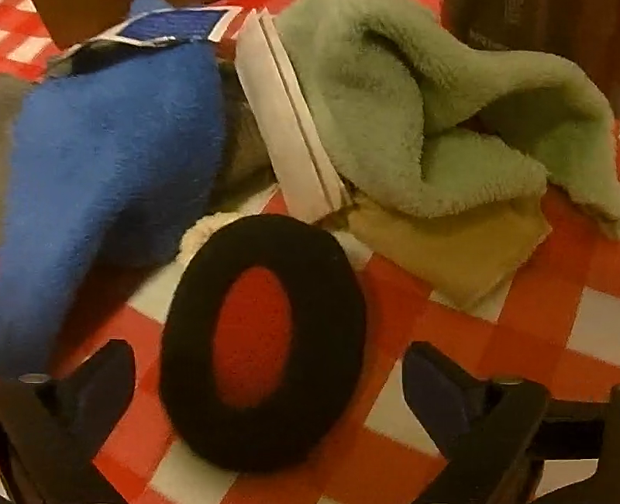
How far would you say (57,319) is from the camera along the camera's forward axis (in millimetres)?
208

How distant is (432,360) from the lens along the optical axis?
4.55 inches

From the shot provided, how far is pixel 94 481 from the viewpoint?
2.56 inches

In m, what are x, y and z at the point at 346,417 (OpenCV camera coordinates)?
(0.013, 0.057, 0.193)

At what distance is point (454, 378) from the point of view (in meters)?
0.105

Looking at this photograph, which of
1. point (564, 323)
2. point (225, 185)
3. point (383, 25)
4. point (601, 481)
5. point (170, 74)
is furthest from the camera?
point (225, 185)

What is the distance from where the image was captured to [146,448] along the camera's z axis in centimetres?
19.6

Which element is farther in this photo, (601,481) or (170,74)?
(170,74)

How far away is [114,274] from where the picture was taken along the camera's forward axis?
0.785 ft

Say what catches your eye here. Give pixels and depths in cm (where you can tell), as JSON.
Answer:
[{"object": "tan cloth", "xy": [449, 250], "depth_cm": 20.9}, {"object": "black foam ring", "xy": [262, 365]}, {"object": "blue cloth", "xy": [108, 172], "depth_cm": 20.3}]

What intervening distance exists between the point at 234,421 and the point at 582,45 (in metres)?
0.191

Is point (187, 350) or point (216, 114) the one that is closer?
point (187, 350)

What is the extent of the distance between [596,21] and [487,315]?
0.121 meters

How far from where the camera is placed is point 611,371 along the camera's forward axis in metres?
0.185

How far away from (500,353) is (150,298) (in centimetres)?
13.8

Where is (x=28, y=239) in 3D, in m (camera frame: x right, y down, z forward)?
(-0.109, -0.004, 0.208)

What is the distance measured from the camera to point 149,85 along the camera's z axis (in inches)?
8.73

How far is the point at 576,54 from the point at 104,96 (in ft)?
0.631
